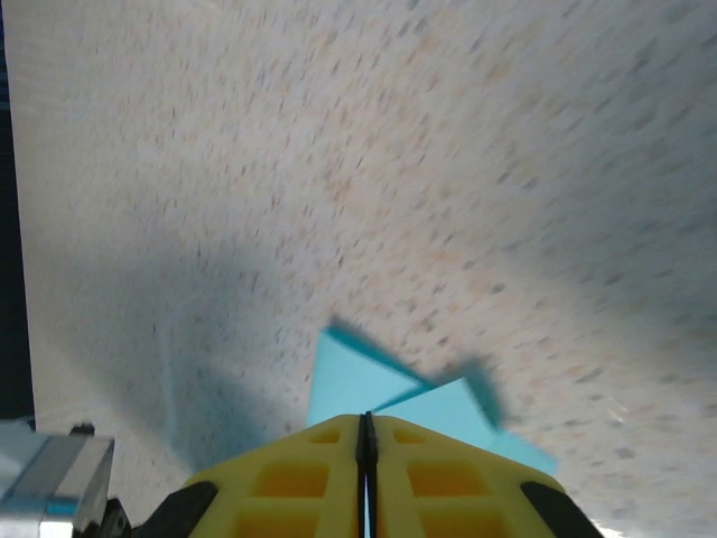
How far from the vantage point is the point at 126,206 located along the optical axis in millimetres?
316

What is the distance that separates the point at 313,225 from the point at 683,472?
0.142 meters

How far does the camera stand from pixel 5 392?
1.957 ft

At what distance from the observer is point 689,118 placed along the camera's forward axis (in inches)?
3.80

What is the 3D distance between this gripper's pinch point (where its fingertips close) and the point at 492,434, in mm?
58

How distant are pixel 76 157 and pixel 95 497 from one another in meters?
0.320

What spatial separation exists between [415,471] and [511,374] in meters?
0.071

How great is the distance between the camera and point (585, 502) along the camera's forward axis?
0.388 feet

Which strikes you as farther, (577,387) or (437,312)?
(437,312)

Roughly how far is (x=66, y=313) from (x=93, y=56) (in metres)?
0.254

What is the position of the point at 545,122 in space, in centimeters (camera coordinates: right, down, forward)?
(5.0, -4.1, 11.7)

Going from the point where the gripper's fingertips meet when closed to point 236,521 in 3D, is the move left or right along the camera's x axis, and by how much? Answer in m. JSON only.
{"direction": "left", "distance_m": 0.017}

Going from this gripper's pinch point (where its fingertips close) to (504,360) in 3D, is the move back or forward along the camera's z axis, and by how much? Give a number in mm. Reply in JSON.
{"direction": "forward", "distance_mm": 38}

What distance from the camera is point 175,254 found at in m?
0.268

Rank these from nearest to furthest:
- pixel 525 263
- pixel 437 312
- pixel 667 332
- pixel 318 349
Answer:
pixel 667 332 < pixel 525 263 < pixel 437 312 < pixel 318 349

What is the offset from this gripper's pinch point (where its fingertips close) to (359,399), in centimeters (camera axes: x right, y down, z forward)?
(-0.2, 1.5, 7.9)

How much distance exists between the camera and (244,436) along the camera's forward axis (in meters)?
0.233

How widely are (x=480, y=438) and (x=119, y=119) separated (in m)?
0.318

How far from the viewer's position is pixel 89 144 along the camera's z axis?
35.7 centimetres

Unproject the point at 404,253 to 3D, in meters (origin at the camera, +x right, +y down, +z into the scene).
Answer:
(0.015, -0.007, 0.152)

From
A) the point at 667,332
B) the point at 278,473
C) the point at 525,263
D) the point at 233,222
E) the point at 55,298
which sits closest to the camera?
the point at 278,473

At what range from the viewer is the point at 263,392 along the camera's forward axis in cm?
21.7

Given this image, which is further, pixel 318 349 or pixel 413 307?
pixel 318 349

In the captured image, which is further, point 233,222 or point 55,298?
point 55,298

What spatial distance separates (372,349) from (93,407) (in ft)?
1.207

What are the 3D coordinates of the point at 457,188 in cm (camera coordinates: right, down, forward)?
(3.0, -2.6, 13.6)

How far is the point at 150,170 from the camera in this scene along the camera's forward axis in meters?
0.283
